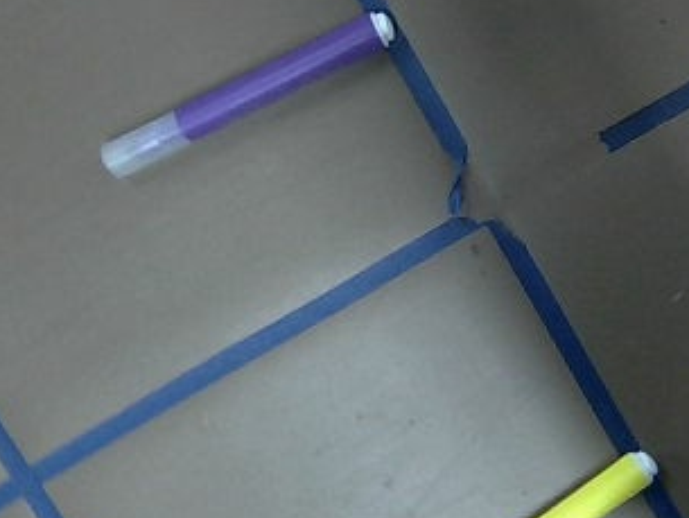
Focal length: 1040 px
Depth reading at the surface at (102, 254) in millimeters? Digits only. 468
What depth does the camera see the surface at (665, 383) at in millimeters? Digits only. 444
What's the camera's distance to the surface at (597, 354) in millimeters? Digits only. 446
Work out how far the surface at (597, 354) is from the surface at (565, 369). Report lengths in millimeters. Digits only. 15
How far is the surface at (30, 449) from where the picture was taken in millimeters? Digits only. 485
